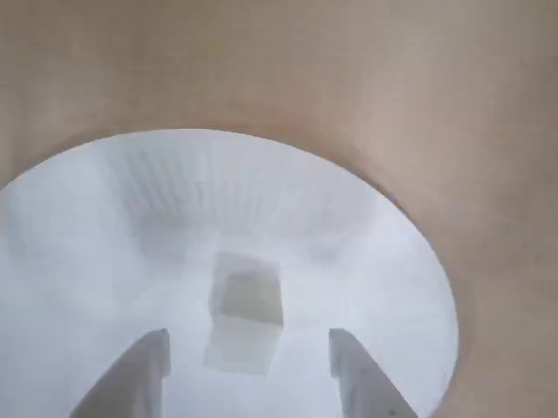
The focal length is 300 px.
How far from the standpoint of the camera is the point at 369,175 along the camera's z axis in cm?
12.2

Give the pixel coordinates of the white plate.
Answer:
(104,226)

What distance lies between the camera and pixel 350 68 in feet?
0.356

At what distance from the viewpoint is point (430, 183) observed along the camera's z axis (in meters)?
0.126

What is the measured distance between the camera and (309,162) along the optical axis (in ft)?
0.377

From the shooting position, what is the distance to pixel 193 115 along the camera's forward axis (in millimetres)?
113

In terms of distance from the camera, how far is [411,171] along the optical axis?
12.3 centimetres
